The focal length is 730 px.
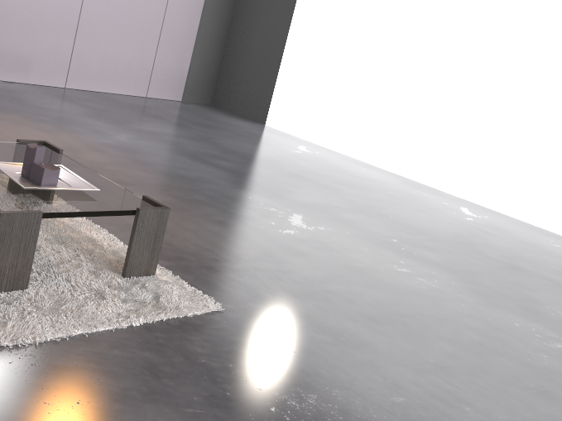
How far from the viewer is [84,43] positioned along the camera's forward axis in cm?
670

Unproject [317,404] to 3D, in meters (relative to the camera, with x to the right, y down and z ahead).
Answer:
(0.10, 0.56, 2.21)

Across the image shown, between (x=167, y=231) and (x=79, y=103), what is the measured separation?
10.3 feet

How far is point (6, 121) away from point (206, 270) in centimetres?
241

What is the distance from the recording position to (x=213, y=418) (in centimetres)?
198

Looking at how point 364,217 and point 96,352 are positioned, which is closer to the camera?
point 96,352

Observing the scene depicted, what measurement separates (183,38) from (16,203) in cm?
554

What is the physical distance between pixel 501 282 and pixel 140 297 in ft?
7.39

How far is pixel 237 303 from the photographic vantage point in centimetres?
279

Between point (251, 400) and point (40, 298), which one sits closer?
point (251, 400)

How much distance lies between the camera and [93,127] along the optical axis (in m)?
5.28

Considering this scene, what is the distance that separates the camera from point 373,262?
149 inches

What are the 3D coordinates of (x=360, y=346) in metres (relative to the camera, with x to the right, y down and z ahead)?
(0.28, 0.48, 2.72)

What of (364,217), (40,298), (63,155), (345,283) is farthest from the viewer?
(364,217)

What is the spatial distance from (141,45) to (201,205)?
12.3 feet

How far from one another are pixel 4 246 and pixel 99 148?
250 cm

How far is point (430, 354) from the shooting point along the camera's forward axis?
2.82 metres

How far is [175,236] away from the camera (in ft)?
11.0

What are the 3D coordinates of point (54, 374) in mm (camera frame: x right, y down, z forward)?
(-606, 436, 1965)

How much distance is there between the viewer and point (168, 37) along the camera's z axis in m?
7.43

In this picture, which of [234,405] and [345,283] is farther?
[345,283]

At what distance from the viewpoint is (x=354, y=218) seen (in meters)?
4.62

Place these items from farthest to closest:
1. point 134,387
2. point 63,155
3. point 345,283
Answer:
point 345,283
point 63,155
point 134,387
